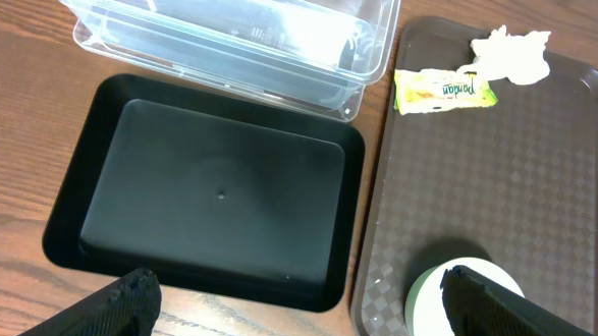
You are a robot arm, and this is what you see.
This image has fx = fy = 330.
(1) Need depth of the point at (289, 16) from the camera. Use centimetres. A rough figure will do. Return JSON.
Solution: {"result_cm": 40}
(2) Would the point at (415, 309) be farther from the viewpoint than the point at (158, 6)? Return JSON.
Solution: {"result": false}
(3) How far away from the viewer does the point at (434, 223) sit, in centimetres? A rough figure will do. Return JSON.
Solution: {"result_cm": 37}
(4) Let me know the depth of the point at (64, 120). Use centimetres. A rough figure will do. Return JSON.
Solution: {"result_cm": 34}
